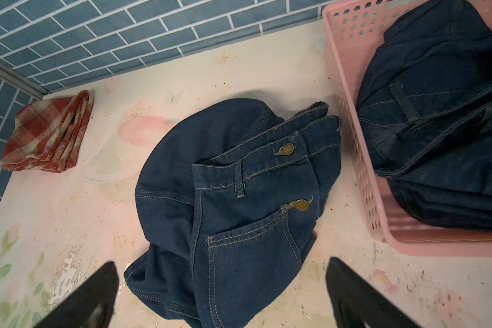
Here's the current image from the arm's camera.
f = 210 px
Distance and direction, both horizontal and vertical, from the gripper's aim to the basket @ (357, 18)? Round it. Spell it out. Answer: twenty-four centimetres to the right, eleven centimetres up
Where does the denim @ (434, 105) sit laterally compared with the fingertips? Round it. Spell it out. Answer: twenty-eight centimetres to the right
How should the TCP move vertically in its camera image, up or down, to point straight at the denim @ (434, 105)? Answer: up
